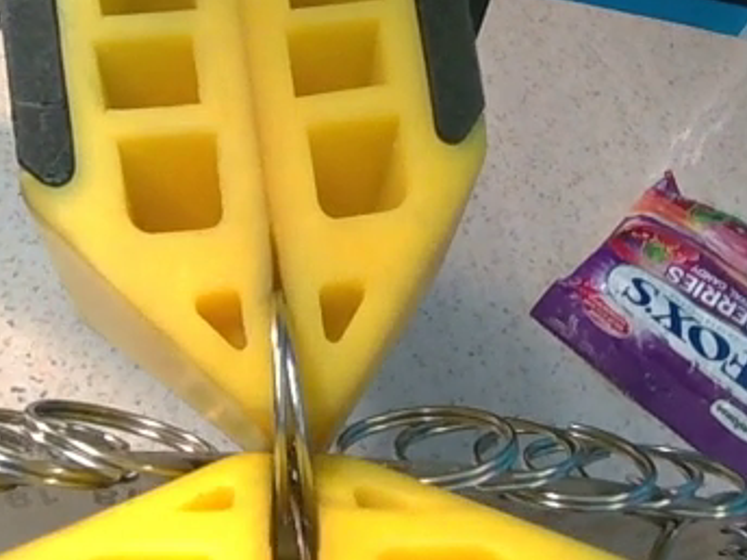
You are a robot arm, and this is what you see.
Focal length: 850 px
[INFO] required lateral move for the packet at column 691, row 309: Right.
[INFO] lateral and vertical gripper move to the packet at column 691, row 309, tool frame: 20.8 centimetres right, 17.8 centimetres down.
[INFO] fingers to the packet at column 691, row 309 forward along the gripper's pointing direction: 29.3 centimetres.
